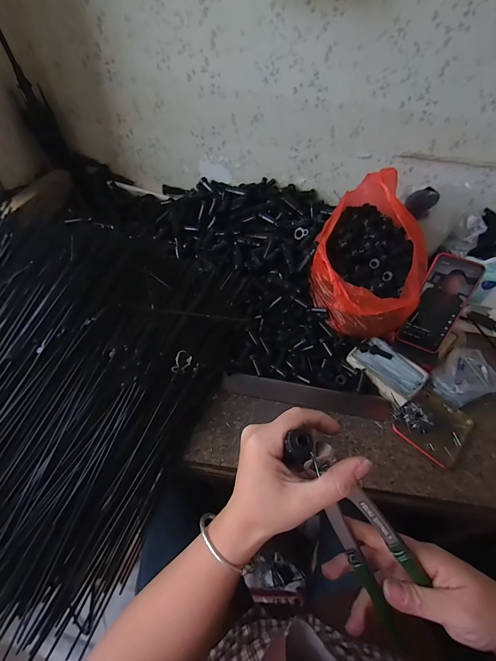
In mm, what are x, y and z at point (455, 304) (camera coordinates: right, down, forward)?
(358, -45, 519)

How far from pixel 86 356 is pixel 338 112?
27.63 inches

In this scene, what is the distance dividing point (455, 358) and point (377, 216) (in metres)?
0.320

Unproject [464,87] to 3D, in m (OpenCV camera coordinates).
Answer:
(0.426, -0.476, 0.611)

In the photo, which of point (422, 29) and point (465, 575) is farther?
point (422, 29)

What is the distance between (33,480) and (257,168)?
76.3 centimetres

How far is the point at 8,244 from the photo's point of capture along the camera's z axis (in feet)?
1.615

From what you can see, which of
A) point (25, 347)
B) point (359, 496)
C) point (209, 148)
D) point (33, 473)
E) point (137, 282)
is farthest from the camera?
point (209, 148)

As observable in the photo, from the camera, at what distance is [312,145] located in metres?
0.721

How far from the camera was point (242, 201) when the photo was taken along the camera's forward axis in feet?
2.484

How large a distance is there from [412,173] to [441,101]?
137 mm

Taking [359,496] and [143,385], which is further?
[143,385]

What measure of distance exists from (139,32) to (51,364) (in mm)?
666

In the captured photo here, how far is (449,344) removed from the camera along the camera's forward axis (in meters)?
0.586

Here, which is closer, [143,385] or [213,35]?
[143,385]

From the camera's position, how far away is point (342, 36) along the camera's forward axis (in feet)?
1.922

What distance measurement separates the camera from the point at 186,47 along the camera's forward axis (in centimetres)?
62.6

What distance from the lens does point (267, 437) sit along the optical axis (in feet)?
0.717

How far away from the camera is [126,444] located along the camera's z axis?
40.2 centimetres

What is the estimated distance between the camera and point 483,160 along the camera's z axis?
0.695m

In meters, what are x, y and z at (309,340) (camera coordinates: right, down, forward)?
(0.113, 0.020, 0.556)

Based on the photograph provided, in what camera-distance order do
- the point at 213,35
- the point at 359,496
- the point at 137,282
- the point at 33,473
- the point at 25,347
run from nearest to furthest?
1. the point at 359,496
2. the point at 33,473
3. the point at 25,347
4. the point at 137,282
5. the point at 213,35

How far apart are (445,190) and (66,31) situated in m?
0.847
